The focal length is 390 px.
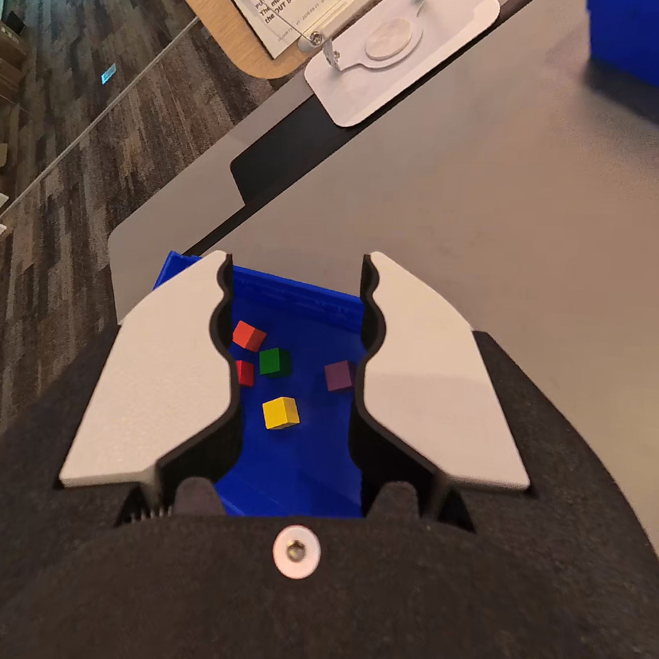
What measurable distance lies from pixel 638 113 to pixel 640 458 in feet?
0.94

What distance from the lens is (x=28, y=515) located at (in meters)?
0.06

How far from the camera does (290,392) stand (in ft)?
1.39

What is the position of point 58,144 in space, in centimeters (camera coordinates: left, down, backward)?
(201.0, -137.9, -257.7)

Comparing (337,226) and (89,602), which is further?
(337,226)

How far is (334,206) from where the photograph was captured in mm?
457

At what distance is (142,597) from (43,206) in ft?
10.36

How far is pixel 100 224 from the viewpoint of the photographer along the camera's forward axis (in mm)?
2020

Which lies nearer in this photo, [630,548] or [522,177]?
[630,548]

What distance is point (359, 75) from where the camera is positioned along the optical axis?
48.0cm

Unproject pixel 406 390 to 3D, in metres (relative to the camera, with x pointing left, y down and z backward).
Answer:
(-0.015, 0.011, -0.081)

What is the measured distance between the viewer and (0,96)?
3295 millimetres

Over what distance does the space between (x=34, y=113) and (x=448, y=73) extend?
408.3cm

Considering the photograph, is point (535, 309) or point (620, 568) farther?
point (535, 309)

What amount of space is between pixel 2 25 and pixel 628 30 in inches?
228.73

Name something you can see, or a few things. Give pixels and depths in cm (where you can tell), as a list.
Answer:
- dark patterned floor (64,167): 242.9 cm
- purple cube (338,375): 37.7 cm
- grey table (490,267): 36.6 cm
- orange-red cube (248,335): 43.1 cm
- red cube (245,372)
- white stand (400,42): 45.4 cm

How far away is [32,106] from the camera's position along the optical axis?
10.065 ft

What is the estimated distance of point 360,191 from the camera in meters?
0.45
